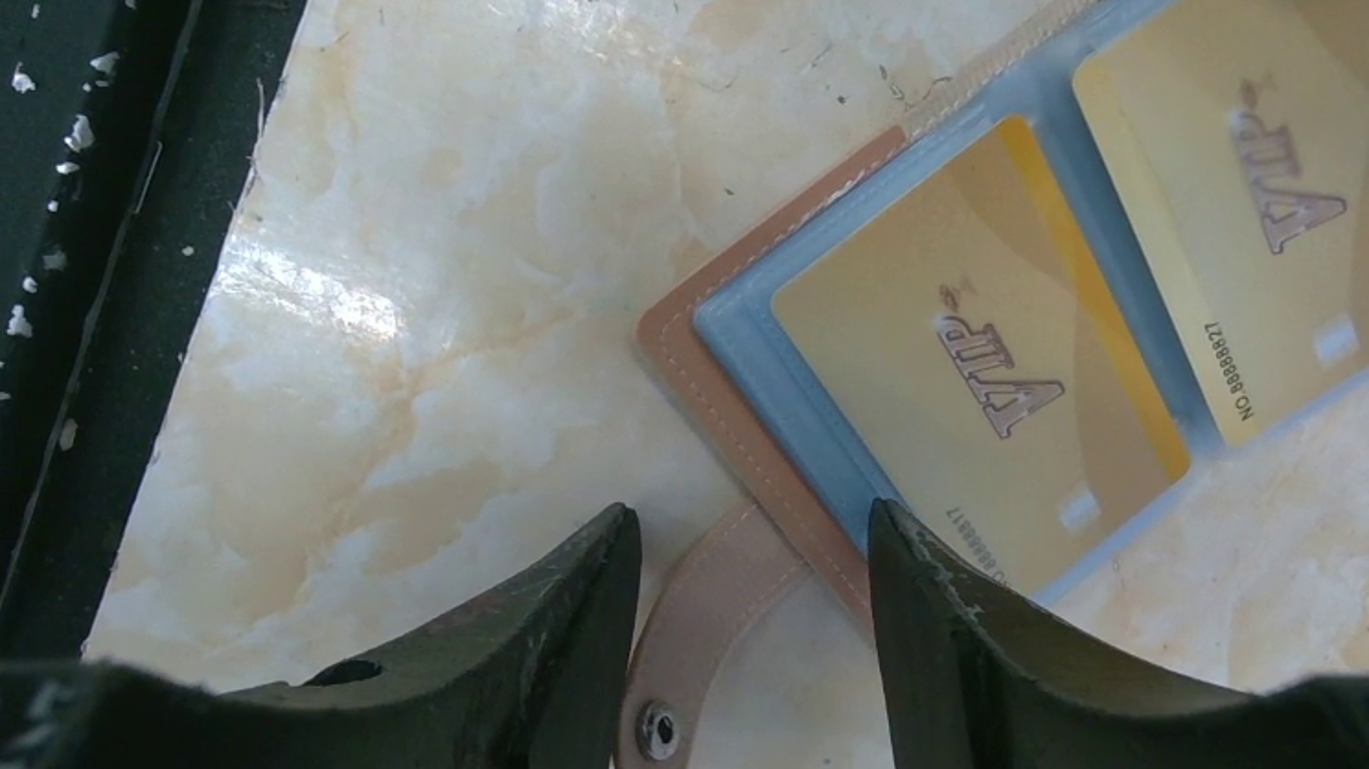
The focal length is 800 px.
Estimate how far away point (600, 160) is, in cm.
13.0
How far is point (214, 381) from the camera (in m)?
0.13
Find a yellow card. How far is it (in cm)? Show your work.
Position in the image: (954, 324)
Edge pixels: (877, 458), (1108, 294)
Apparent size = √((1108 − 877)² + (458 − 294)²) = 283 px
Physical size ≈ 5.2 cm
Distance from the camera = focal length × physical size ÷ apparent size = 800 × 5.2 ÷ 283 = 14.7 cm
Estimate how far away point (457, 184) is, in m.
0.13
